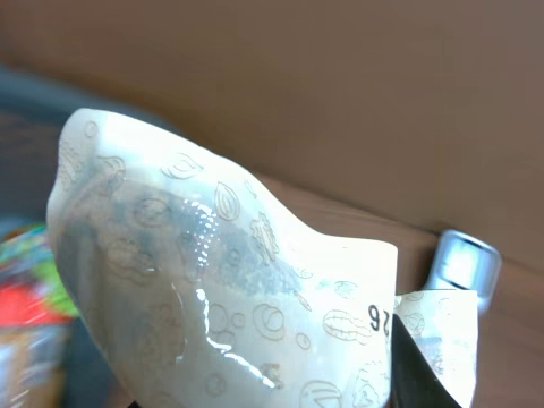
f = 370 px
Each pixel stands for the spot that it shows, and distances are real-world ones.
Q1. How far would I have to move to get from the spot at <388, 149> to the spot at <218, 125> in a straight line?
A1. 27.9 centimetres

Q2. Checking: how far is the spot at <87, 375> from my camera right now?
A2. 45.3 centimetres

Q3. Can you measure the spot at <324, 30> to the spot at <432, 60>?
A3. 13.4 centimetres

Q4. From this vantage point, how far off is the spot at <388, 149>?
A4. 56.3 centimetres

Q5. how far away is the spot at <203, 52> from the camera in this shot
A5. 50.8 centimetres

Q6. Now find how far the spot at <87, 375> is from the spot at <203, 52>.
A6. 43.8 centimetres

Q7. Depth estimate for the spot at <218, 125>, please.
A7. 61.9 centimetres

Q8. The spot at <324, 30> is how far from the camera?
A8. 43.3 centimetres

